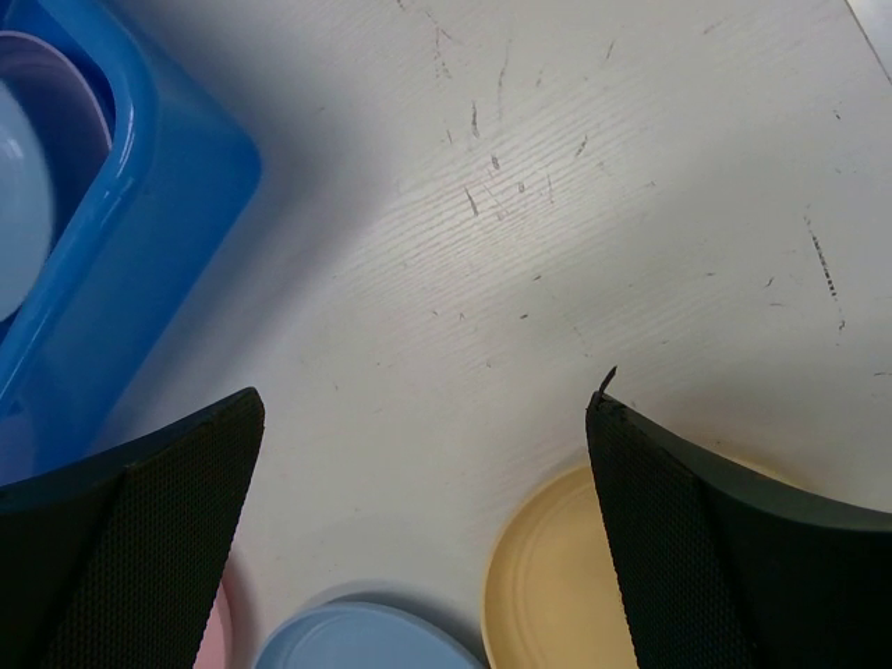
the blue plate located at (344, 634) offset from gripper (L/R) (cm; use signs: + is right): -6.1
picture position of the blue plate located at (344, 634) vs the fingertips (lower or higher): lower
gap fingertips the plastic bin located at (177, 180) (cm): 19.7
